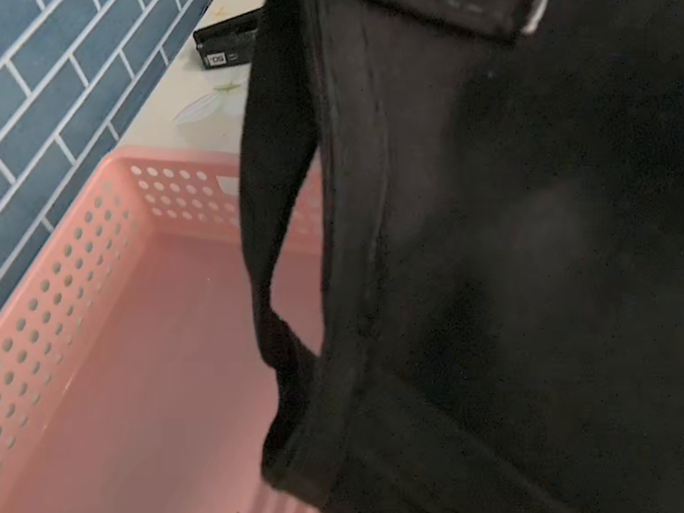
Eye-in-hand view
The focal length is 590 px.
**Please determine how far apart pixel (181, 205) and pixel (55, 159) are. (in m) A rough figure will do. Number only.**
0.16

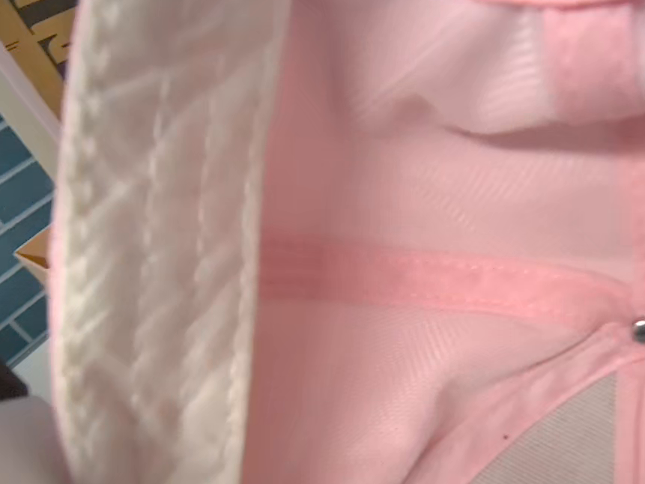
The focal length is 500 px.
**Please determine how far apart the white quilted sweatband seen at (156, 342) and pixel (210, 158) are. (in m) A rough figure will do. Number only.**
0.03

